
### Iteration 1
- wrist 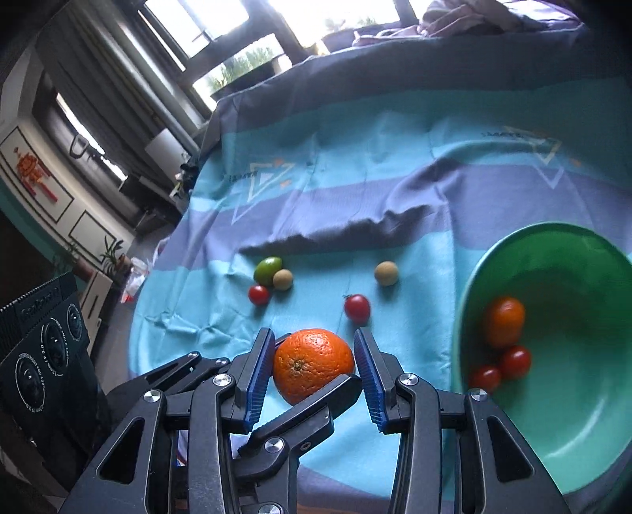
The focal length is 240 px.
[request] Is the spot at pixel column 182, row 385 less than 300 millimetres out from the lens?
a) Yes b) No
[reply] a) Yes
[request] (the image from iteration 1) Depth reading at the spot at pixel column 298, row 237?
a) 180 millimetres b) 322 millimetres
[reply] b) 322 millimetres
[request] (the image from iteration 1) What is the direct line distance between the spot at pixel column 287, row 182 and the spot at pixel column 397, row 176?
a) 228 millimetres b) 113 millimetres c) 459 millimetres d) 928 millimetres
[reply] a) 228 millimetres

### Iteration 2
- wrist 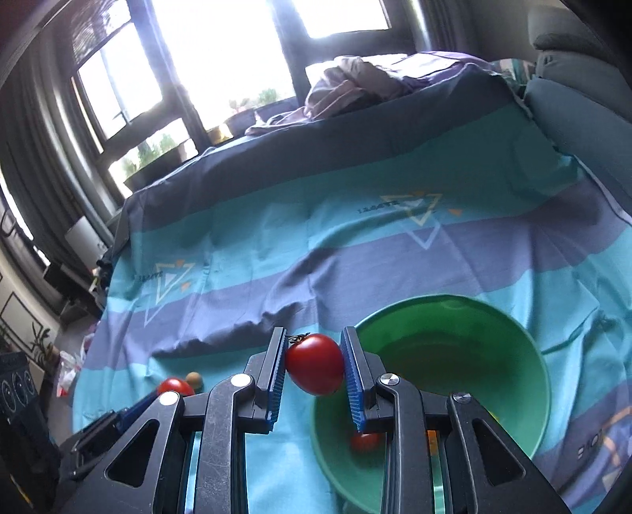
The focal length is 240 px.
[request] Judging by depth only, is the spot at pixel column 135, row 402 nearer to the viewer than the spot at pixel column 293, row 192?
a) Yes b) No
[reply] a) Yes
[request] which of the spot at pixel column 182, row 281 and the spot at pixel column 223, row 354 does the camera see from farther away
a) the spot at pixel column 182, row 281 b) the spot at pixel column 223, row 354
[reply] a) the spot at pixel column 182, row 281
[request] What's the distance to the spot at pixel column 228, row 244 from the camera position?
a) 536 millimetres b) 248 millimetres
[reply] a) 536 millimetres
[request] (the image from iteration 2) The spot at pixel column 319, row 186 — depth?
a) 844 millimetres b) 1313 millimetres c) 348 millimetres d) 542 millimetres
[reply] d) 542 millimetres
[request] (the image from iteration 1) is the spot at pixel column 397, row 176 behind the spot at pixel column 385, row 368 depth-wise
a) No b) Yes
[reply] b) Yes

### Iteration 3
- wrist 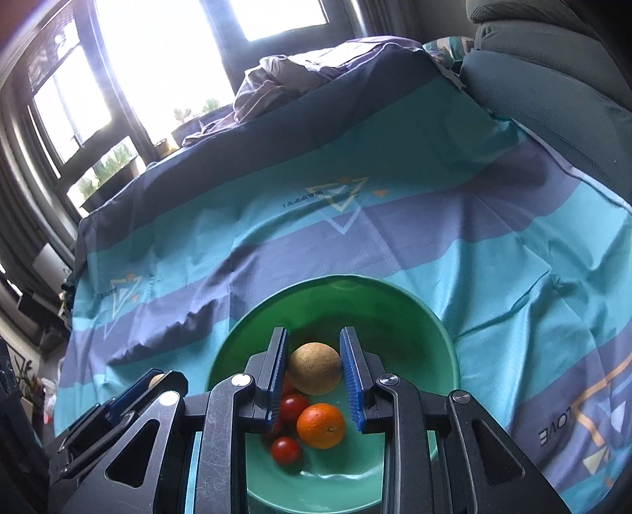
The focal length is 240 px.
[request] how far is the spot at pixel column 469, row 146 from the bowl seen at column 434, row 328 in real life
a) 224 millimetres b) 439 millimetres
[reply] b) 439 millimetres
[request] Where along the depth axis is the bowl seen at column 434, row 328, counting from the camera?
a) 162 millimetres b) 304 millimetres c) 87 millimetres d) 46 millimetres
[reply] a) 162 millimetres
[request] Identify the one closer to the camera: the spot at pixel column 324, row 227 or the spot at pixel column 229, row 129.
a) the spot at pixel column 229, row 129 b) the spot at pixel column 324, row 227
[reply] b) the spot at pixel column 324, row 227
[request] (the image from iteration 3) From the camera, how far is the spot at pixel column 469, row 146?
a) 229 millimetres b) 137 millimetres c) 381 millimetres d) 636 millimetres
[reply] c) 381 millimetres
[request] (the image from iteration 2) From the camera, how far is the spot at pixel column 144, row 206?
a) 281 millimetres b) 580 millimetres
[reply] b) 580 millimetres
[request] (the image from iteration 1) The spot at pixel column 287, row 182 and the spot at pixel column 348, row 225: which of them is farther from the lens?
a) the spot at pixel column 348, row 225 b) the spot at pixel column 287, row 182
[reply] b) the spot at pixel column 287, row 182
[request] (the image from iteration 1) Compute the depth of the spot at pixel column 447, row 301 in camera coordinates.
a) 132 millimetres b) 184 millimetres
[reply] b) 184 millimetres
